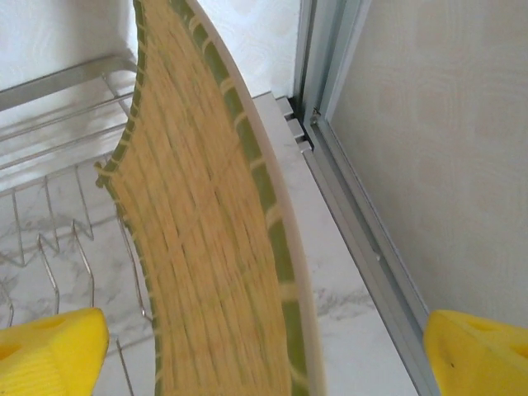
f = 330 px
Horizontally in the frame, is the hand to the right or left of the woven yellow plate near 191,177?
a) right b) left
a
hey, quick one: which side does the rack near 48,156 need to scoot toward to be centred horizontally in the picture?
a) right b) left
a
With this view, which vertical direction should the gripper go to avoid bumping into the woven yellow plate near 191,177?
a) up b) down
b
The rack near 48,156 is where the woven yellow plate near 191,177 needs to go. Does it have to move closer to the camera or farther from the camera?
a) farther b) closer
a
